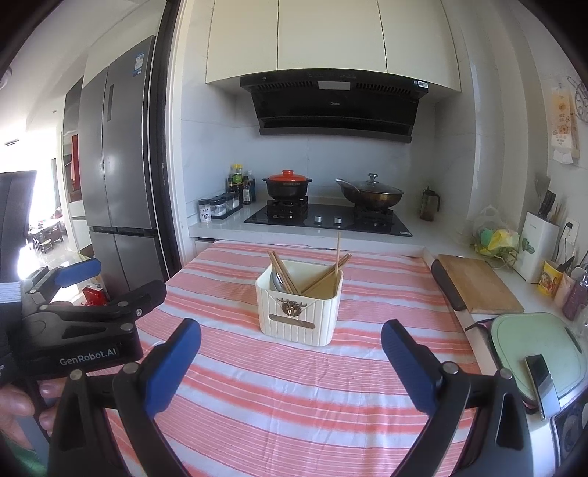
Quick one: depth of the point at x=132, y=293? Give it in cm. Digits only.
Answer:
12.1
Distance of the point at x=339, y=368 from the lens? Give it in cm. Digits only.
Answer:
38.6
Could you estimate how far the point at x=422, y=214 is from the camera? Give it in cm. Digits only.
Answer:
115.6
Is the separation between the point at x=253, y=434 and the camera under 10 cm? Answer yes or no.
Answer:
no
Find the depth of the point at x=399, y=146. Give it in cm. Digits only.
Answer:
112.6
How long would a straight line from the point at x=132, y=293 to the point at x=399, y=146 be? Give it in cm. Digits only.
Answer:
142.4
